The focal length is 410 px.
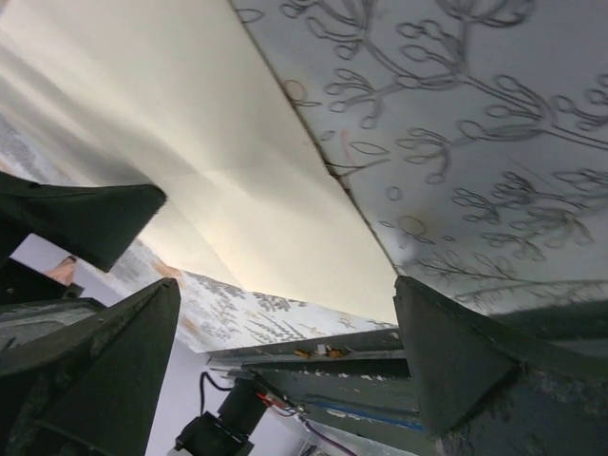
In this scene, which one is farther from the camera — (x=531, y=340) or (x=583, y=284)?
(x=583, y=284)

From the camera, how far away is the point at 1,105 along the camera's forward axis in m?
0.275

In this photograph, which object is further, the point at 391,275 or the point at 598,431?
the point at 391,275

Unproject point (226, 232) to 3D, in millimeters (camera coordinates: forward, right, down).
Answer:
(222, -42, 2)

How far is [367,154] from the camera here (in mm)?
118

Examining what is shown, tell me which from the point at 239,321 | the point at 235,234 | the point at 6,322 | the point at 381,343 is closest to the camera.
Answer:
the point at 6,322

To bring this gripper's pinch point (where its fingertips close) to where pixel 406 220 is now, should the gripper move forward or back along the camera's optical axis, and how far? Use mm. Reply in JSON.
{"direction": "back", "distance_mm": 18}

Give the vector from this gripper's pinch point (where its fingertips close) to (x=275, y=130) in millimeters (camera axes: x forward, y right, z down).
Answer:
(-17, -3, -51)

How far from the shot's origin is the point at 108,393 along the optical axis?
0.292ft

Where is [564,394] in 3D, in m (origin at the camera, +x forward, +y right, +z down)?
(0.058, 0.036, 0.023)

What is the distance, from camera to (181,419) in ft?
2.824

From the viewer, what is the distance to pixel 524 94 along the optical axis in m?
0.081

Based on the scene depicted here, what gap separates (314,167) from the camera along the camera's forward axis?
0.444ft

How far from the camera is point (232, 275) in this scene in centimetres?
27.5

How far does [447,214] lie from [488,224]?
11mm

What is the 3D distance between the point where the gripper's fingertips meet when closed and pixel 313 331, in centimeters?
13.3

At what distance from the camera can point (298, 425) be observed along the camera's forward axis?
0.733 m

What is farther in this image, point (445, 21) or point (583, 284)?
point (583, 284)

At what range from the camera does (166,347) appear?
13.0 cm

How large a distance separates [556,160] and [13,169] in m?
0.499

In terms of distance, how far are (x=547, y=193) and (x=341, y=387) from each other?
289 millimetres

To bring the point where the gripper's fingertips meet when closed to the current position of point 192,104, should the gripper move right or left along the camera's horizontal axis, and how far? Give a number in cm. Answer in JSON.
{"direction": "left", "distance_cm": 3.4}

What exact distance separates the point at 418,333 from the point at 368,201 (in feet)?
0.143

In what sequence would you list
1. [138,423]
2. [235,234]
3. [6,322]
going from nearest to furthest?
1. [138,423]
2. [6,322]
3. [235,234]

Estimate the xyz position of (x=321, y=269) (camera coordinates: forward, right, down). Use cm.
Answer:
(19.1, 0.8, 1.9)

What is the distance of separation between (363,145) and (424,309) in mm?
49
